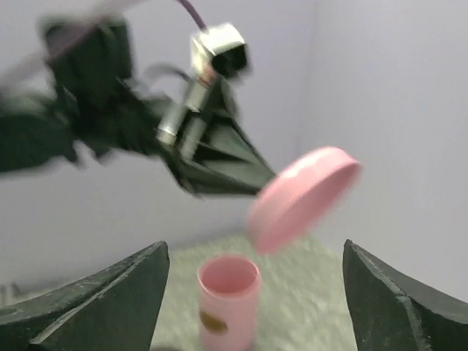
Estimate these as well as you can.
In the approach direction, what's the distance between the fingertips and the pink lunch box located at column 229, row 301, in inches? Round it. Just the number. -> 6
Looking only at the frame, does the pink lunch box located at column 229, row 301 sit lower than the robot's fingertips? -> yes
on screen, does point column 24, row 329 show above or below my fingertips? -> below
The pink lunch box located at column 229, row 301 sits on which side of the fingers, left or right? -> left
